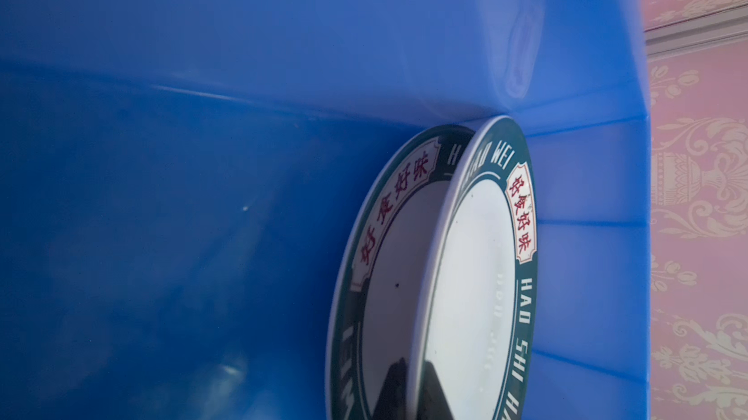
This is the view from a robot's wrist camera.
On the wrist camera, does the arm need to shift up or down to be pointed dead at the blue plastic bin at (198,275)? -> up
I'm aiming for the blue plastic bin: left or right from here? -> left
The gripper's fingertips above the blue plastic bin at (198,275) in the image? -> no
